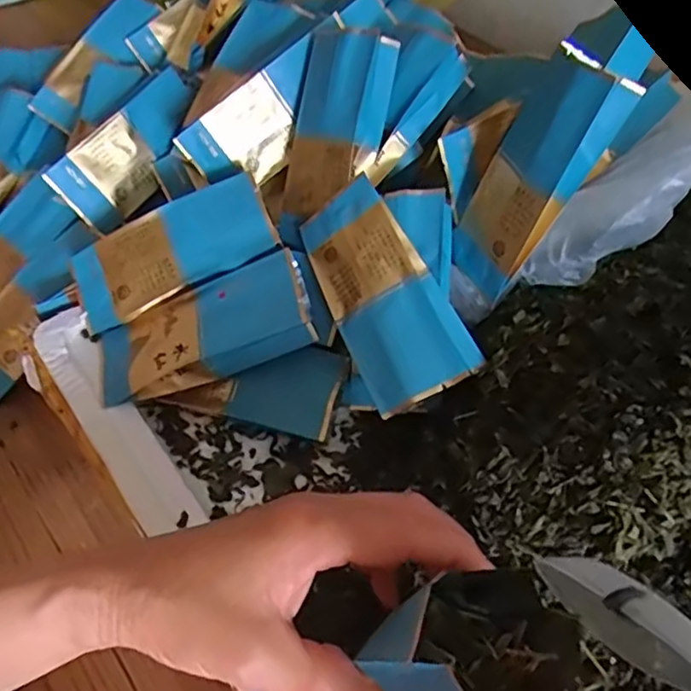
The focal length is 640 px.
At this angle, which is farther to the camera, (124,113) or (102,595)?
(124,113)

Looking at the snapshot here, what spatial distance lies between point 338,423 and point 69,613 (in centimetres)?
19.0

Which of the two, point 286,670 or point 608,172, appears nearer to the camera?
point 286,670

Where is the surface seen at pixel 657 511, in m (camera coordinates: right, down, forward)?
(0.129, 0.069, 0.265)

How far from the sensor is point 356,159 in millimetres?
368

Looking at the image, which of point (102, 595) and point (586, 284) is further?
point (586, 284)

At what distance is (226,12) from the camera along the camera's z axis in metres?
0.443

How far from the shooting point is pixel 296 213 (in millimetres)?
395

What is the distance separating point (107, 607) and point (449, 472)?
168mm

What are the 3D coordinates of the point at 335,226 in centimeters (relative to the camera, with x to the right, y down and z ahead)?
(-0.6, -6.9, 37.0)

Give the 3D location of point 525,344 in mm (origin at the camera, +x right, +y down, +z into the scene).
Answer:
(98, -1, 348)

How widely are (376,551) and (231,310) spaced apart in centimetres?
17.7

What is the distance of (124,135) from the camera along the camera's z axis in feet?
1.421

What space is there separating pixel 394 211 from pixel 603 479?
0.610ft

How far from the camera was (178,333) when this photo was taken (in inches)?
14.32

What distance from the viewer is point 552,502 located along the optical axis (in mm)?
286

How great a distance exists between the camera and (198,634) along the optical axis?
22.1 centimetres

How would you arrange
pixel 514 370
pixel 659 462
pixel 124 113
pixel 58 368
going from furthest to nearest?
pixel 124 113 → pixel 58 368 → pixel 514 370 → pixel 659 462

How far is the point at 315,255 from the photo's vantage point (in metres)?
0.373

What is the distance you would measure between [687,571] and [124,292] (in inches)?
12.79

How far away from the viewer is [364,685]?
23.3 cm

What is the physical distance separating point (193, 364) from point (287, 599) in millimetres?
157

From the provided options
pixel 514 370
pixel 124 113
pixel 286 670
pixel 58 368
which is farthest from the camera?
pixel 124 113
